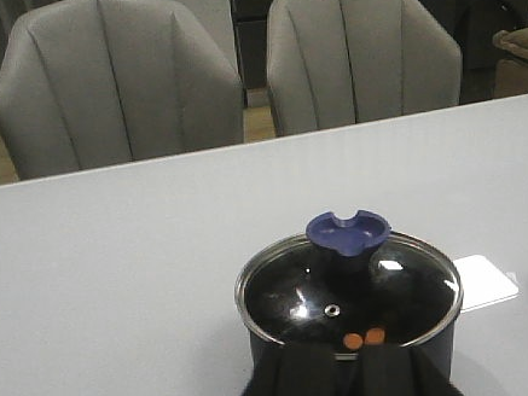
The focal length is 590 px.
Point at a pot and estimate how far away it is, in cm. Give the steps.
Pixel: (350, 284)
Endpoints: (237, 305), (461, 289)
Apparent size = √((461 - 237)² + (305 - 289)²) = 225 px
Physical size ≈ 16.6 cm
Depth = focal length · physical size / apparent size = 590 · 16.6 / 225 = 43.5 cm
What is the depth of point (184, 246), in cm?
67.7
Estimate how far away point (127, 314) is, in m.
0.572
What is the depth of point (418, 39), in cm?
138.8
